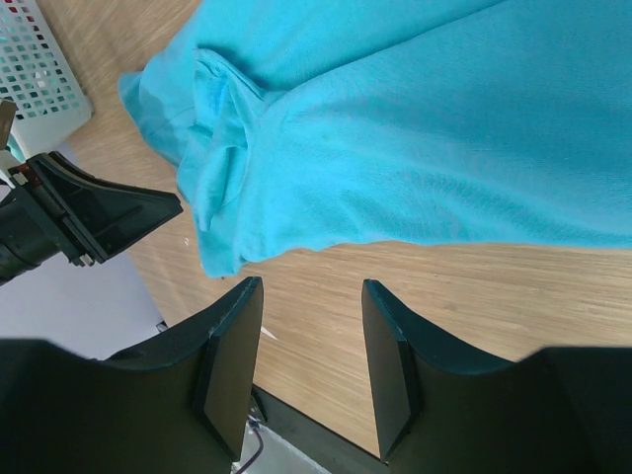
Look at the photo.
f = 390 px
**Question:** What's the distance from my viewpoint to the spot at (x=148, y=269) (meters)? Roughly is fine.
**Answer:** about 0.73 m

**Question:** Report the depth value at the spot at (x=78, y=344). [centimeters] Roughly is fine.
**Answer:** about 81 cm

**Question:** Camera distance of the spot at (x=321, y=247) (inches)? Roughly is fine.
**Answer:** about 12 in

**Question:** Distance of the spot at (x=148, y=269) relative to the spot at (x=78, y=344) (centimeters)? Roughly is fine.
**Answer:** about 26 cm

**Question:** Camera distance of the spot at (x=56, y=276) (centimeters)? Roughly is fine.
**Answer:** about 77 cm

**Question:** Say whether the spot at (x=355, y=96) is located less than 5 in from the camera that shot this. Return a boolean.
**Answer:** false

